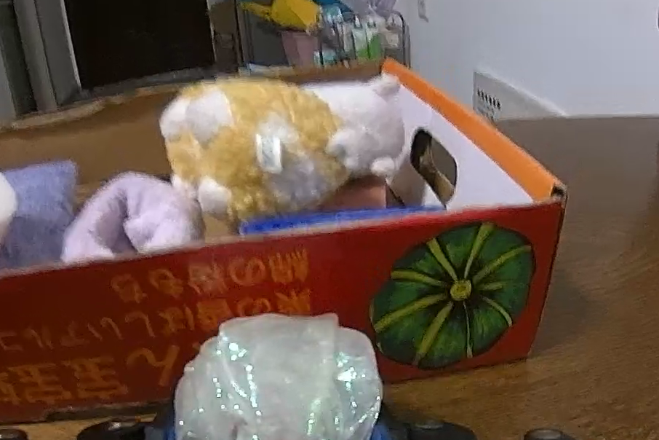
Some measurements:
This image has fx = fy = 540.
Which half of the photo would you search to find the part of the box @ x=102, y=336, right or left?
A: right
B: left
B: left
Which vertical line of a 3x3 composition grid lies closer to the box @ x=102, y=336: right or left?
A: right
B: left
B: left
